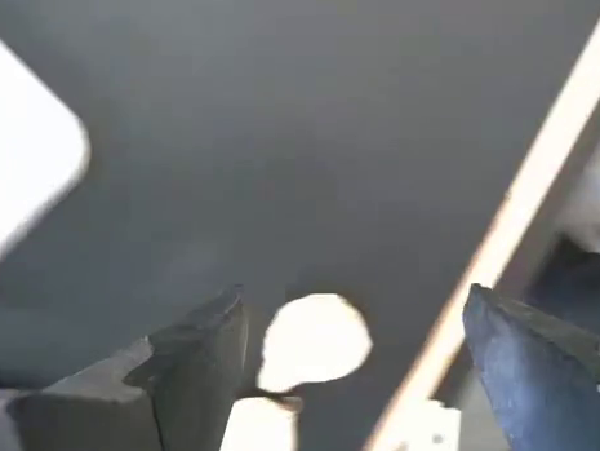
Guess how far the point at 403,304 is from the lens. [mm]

That's 247mm.

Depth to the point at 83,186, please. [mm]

About 226mm.

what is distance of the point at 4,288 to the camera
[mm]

I'd say 233mm.

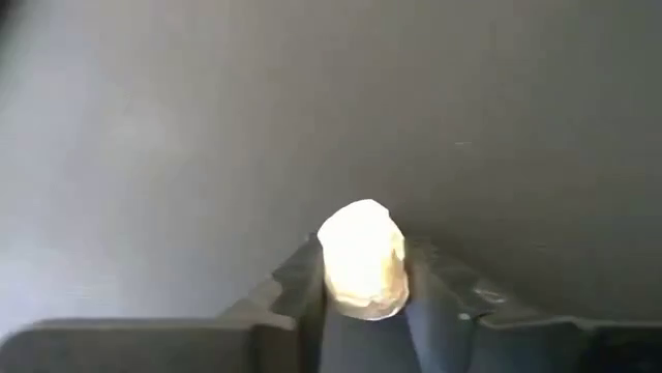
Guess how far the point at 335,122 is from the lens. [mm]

That's 102mm.

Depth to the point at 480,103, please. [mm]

About 91mm.

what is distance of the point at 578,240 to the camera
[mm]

I'd say 79mm.

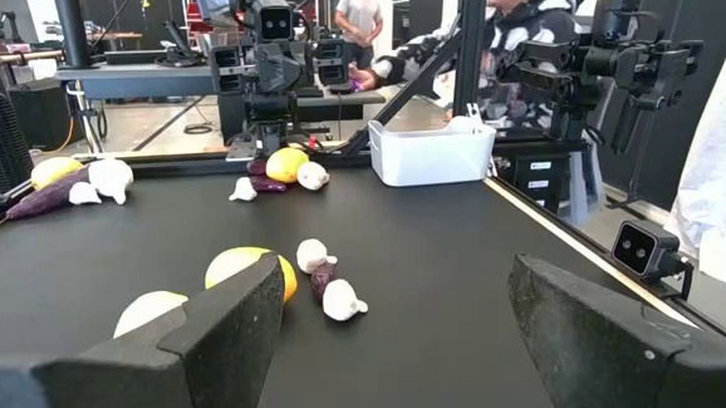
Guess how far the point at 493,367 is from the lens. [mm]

That's 309mm.

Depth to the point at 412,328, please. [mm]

About 349mm.

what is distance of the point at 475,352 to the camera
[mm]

I'd say 324mm.

